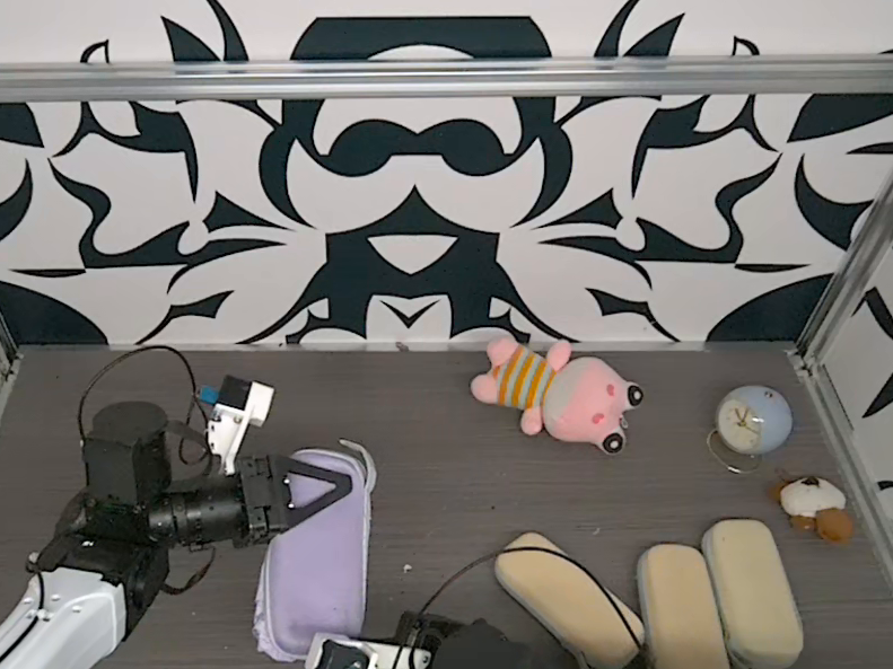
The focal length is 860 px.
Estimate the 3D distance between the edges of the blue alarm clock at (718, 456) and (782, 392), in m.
0.11
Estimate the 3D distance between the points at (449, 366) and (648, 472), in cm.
32.2
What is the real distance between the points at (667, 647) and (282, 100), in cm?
74.6
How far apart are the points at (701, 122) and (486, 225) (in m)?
0.28
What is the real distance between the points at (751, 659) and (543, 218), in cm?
58.8
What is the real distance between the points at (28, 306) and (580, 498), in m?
0.80
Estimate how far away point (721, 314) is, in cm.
123.7
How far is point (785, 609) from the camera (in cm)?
93.6
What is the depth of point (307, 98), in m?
0.98
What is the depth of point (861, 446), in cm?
118.0
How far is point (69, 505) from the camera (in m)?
0.66
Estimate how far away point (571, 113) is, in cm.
100.2
